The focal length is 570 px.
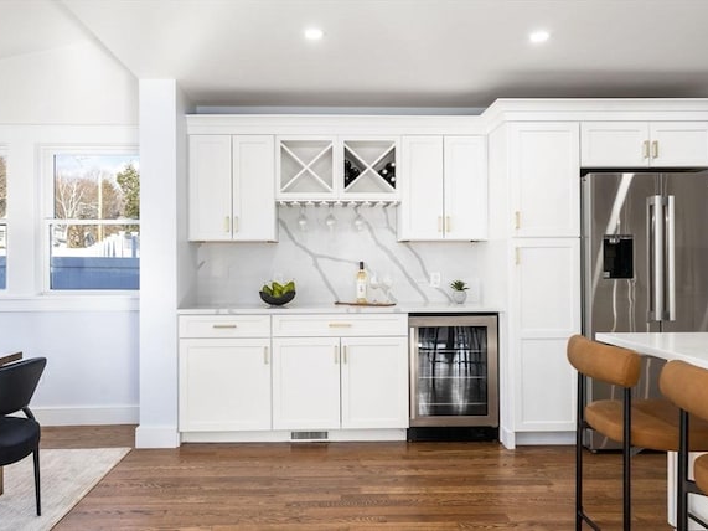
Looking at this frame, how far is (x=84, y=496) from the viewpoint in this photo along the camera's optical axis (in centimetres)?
302

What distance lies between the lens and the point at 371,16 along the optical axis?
3047mm

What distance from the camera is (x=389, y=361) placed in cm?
398

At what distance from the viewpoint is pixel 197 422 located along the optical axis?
3886mm

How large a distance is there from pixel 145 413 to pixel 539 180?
316 centimetres

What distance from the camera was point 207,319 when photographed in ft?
12.8

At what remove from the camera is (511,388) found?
12.7ft

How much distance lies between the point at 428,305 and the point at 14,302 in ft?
10.5

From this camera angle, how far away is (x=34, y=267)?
4389 millimetres

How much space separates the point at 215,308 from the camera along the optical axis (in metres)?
4.10

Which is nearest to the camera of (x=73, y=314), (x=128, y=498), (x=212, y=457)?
(x=128, y=498)

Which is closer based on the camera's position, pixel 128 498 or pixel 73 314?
pixel 128 498

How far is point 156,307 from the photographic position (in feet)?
12.7

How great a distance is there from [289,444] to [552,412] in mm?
1824

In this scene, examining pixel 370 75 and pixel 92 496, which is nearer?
pixel 92 496

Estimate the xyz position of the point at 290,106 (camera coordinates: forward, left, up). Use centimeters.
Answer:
(460, 52, 130)

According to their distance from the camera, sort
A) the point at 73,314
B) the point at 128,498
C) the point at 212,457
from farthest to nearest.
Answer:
the point at 73,314
the point at 212,457
the point at 128,498

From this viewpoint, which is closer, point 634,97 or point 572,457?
point 572,457

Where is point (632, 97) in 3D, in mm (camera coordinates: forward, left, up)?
(4444, -2159, 1302)

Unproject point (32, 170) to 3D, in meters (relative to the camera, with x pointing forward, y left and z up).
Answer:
(4.38, 2.53, 0.75)

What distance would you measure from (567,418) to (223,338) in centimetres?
242

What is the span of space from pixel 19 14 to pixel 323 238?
259cm

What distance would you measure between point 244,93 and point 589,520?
3489 mm
